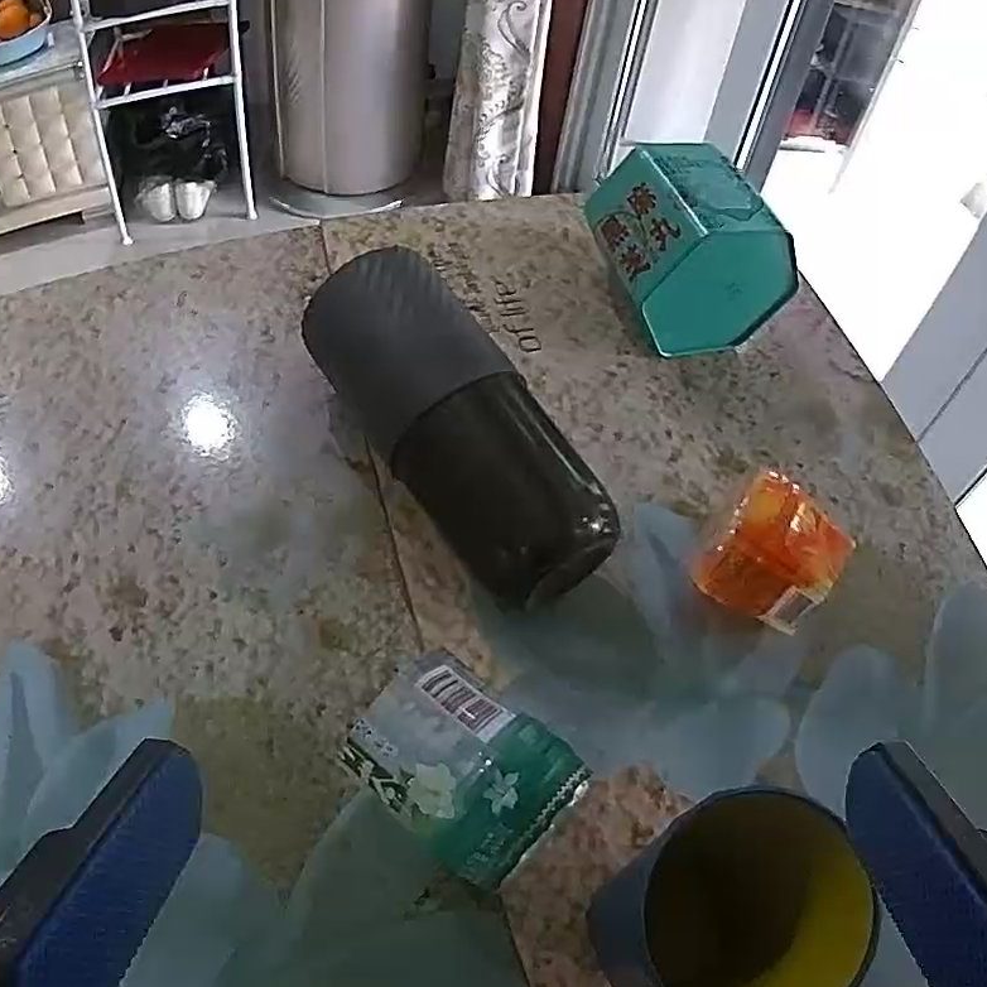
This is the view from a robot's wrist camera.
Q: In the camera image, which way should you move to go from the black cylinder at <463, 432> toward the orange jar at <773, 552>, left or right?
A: Right.
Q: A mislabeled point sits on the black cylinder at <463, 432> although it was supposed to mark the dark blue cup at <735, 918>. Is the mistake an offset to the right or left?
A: Left.
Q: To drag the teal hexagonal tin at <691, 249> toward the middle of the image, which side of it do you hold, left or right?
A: Left.
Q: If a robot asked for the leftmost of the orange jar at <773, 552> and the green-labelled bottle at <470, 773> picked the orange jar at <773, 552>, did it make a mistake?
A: Yes.
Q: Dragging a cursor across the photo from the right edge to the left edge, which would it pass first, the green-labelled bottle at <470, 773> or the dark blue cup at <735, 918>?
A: The dark blue cup.
